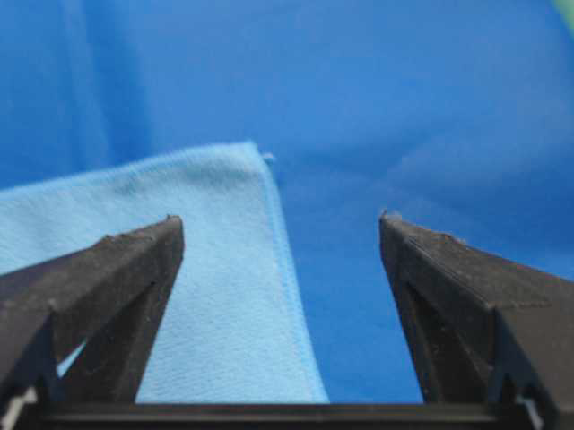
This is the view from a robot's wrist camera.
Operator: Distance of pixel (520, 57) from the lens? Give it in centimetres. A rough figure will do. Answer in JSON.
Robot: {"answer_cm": 28}
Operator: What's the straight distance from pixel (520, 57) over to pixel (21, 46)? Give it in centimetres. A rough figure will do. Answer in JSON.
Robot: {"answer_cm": 24}
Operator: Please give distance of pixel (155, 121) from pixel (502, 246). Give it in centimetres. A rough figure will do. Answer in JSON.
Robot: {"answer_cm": 17}
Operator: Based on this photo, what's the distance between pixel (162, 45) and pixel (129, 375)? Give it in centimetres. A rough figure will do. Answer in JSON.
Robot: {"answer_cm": 20}
